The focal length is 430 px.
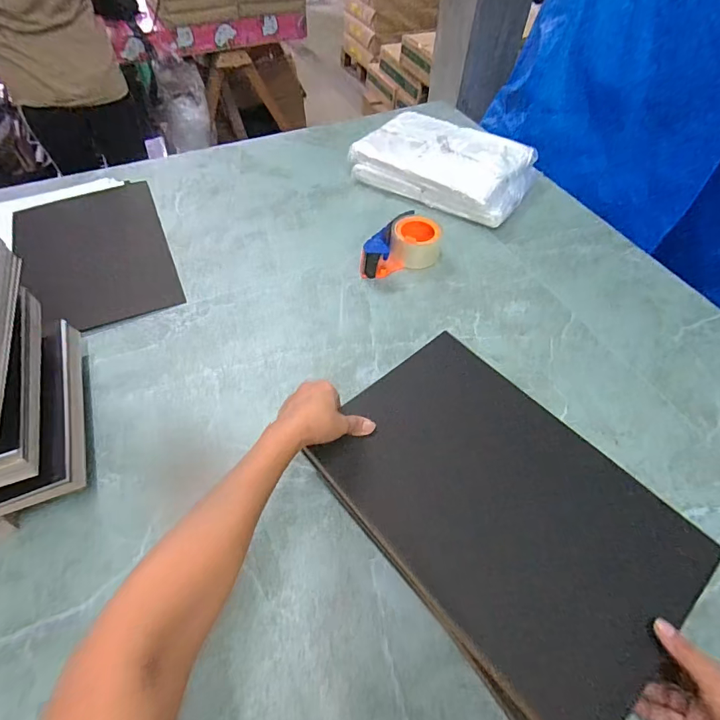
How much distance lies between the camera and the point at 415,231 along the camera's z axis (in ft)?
2.483

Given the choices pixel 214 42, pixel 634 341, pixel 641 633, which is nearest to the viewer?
pixel 641 633

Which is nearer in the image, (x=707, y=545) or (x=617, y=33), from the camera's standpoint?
(x=707, y=545)

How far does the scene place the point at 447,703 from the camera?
0.402m

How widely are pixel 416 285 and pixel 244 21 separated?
5.456ft

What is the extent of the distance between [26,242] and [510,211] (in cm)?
93.3

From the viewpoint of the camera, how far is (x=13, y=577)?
1.524 feet

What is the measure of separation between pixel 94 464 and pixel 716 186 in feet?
4.432

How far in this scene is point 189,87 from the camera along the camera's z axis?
5.592 ft

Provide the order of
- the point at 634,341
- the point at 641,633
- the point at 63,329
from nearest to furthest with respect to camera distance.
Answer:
the point at 641,633 < the point at 63,329 < the point at 634,341

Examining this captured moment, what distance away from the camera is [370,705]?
1.314ft

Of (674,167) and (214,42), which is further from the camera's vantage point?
(214,42)

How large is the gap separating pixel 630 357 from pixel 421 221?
1.317ft

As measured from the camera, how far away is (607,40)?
1.140 m

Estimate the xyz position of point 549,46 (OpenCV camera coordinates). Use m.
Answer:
(0.571, -0.945, 1.288)

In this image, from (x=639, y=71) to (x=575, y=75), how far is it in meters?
0.198

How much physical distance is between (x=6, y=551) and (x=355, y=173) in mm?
855

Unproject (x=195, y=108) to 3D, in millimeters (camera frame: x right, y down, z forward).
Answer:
(-664, -1019, 1729)

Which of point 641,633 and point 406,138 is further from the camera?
point 406,138

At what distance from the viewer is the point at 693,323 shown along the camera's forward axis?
68.9cm

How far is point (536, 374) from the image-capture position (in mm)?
621

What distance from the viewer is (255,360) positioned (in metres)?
0.638

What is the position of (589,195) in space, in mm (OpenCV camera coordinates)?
(701, -503, 1303)
